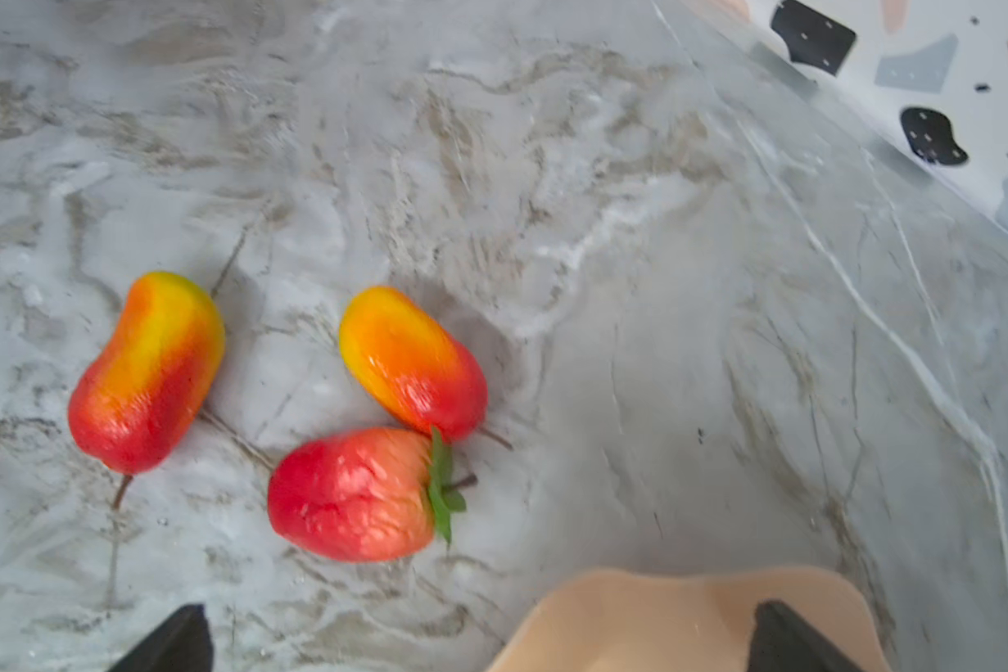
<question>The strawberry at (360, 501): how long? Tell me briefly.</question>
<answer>Around 7.6 centimetres, longest side.</answer>
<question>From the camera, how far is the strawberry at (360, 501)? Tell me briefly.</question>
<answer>21.1 centimetres from the camera.</answer>
